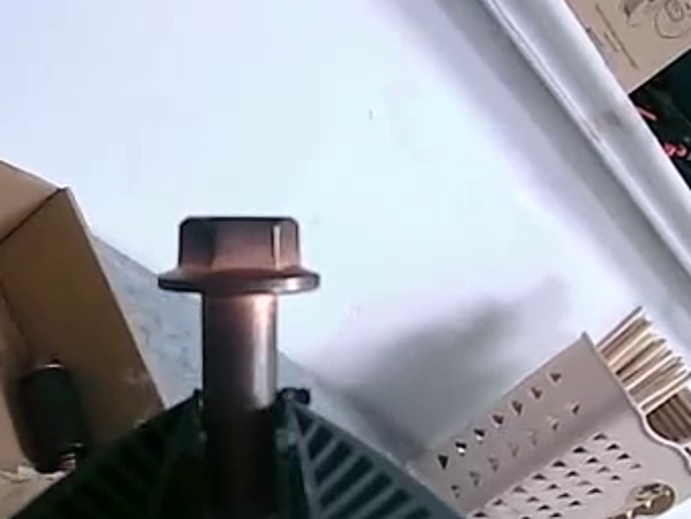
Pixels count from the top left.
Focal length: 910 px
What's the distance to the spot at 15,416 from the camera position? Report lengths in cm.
About 33.5 centimetres.
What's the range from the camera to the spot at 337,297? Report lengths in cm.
About 60.3 centimetres.
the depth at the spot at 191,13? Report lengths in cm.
About 44.8 centimetres.
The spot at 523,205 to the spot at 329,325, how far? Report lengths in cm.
About 14.9 centimetres.
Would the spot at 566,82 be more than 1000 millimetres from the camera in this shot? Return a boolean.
False
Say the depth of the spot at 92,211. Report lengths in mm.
About 497 millimetres.
